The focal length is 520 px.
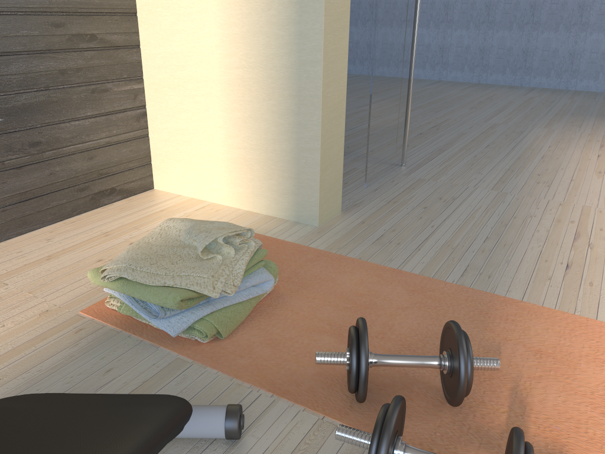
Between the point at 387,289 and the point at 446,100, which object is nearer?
the point at 387,289

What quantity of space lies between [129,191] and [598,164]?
2551 mm

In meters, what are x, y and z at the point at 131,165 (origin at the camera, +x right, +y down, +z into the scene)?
(-0.75, -0.27, 2.31)

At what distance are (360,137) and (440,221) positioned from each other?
3.31ft

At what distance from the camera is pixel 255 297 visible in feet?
4.72

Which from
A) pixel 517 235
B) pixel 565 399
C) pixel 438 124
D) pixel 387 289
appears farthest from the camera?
pixel 438 124

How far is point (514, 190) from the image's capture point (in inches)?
98.7

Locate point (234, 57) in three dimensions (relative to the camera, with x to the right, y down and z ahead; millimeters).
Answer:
(-260, -644, 1994)

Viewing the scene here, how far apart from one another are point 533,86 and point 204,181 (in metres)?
5.30

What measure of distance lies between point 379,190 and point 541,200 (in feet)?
2.41

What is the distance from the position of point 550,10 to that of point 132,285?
20.3 ft

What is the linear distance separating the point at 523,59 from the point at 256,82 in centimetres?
527

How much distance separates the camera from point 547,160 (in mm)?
3045

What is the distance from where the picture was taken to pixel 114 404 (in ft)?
2.82

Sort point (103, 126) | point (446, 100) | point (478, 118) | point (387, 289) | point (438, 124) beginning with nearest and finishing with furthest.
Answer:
point (387, 289) < point (103, 126) < point (438, 124) < point (478, 118) < point (446, 100)

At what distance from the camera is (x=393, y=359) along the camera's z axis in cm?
109

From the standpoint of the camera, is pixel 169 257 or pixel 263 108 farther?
pixel 263 108

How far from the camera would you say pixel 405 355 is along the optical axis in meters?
1.10

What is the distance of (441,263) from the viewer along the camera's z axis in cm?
176

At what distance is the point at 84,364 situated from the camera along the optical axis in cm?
123

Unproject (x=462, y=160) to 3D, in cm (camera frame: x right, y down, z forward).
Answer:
(92, -38, 302)

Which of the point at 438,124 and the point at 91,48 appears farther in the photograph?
the point at 438,124

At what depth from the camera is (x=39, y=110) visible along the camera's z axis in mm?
1888
